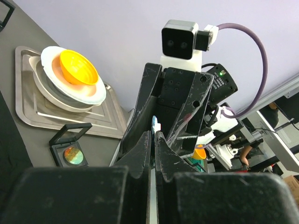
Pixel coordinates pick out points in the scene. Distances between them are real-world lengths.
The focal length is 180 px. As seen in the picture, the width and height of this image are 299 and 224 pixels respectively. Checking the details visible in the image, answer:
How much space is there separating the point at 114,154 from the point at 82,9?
0.50m

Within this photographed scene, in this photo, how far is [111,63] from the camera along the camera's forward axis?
2.287ft

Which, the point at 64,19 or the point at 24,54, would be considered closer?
the point at 24,54

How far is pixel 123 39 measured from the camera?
653 mm

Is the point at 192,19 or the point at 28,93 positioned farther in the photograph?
the point at 192,19

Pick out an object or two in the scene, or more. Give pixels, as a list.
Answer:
- brooch [154, 122]

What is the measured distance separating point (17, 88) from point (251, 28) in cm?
70.6

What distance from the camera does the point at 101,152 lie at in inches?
19.64

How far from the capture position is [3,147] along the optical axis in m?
0.30

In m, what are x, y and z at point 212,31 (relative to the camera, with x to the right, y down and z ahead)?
(0.072, -0.097, 0.217)

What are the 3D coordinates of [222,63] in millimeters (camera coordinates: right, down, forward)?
(262, -182, 672)

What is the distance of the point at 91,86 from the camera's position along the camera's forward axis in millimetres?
563

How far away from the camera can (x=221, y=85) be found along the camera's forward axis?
285 mm

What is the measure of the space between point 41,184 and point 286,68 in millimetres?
835

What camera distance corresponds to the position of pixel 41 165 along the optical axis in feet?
1.16

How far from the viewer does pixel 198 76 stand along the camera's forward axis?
0.704 feet

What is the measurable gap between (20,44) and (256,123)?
3.183ft
